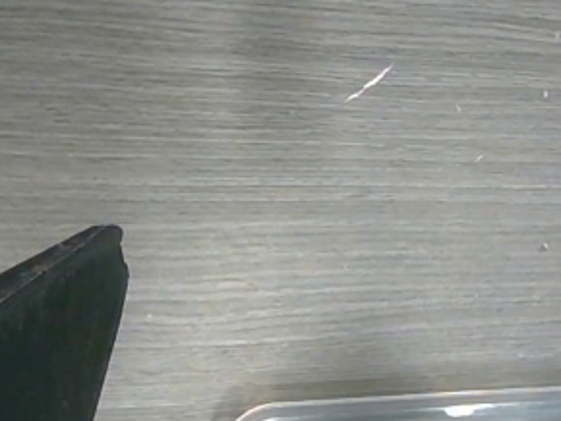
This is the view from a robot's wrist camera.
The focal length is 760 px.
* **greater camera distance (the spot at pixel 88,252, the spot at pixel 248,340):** The spot at pixel 248,340.
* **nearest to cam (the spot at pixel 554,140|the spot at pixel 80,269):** The spot at pixel 80,269.
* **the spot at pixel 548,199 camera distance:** 342 mm.
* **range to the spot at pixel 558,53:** 331 mm.
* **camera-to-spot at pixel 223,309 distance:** 328 mm.
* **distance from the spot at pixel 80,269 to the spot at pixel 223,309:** 200 mm.
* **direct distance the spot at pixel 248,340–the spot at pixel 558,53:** 188 mm.
